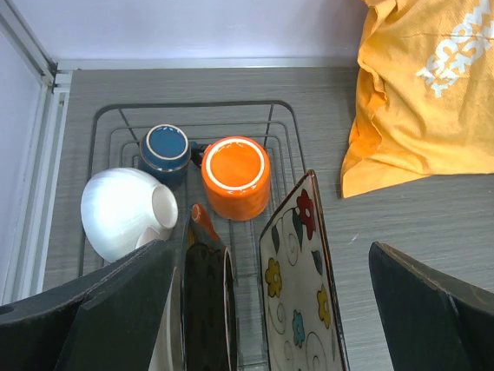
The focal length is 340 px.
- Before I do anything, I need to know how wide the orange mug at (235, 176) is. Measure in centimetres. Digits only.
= 8.0
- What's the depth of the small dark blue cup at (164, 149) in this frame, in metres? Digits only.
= 0.416
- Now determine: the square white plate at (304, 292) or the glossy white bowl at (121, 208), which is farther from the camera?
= glossy white bowl
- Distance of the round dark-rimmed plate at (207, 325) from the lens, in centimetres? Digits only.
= 24.8
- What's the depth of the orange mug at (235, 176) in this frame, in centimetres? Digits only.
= 40.5
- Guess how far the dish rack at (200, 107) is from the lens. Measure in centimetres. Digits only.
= 56.2
